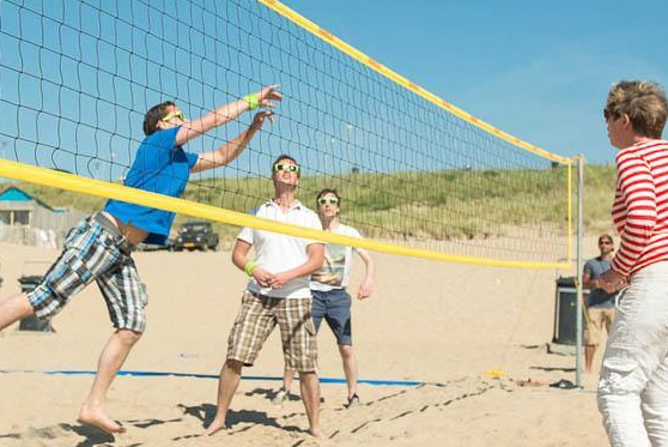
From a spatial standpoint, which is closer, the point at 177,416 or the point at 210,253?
the point at 177,416

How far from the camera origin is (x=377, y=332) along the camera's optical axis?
1370cm

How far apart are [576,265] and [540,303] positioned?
9.13 meters

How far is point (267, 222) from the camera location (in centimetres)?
387

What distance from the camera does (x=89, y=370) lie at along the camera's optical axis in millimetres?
7999

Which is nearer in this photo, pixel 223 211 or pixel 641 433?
pixel 641 433

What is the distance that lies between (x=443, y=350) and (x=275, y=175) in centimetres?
705

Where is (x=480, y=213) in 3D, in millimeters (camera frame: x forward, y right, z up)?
(21196, 3667, 239)

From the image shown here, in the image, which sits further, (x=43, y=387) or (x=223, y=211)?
(x=43, y=387)

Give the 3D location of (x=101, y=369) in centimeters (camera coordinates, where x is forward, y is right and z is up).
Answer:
(418, -112, -71)

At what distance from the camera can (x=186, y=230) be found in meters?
27.6

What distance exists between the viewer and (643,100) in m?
3.05

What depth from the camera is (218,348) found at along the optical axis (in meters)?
11.3

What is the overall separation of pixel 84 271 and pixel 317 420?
4.70 ft

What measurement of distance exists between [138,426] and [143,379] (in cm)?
191

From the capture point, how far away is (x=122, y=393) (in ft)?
19.7

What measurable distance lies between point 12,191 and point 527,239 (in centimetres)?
2492

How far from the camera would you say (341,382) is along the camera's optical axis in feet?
23.0

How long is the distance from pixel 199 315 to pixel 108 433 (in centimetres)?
1169

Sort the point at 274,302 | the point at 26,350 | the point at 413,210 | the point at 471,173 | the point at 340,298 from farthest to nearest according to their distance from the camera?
the point at 413,210 → the point at 26,350 → the point at 471,173 → the point at 340,298 → the point at 274,302

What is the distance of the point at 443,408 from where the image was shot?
517cm

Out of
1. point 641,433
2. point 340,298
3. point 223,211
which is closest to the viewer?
point 641,433

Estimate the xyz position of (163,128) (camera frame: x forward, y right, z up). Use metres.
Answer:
(4.03, -0.80, 0.44)
